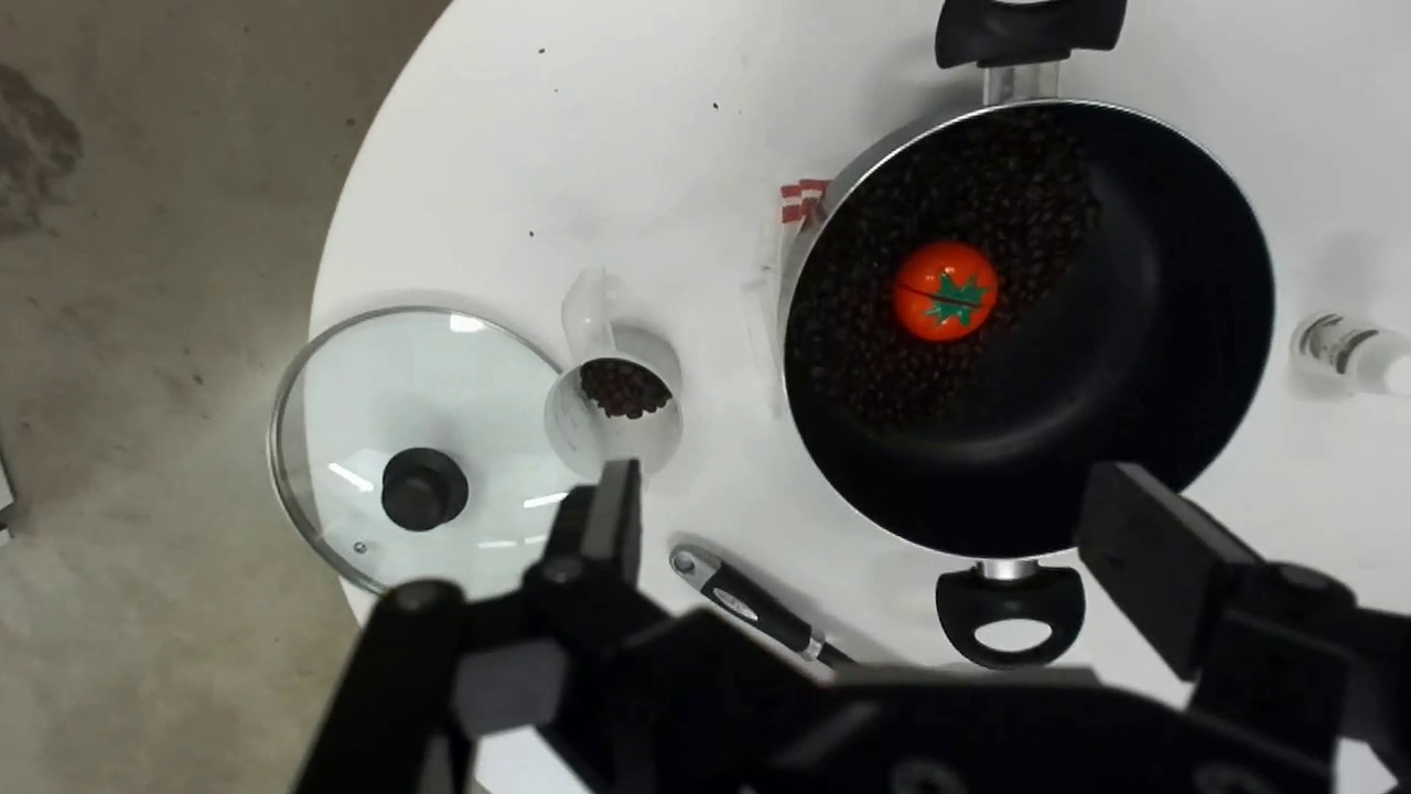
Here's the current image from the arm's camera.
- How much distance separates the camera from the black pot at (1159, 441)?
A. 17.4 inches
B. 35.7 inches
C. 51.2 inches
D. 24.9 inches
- A.
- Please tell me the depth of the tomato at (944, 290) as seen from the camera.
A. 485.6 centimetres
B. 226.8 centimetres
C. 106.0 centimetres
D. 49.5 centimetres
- D.
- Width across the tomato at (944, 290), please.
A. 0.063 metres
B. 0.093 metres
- A.
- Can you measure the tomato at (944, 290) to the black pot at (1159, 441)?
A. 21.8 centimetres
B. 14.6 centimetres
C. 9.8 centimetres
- B.
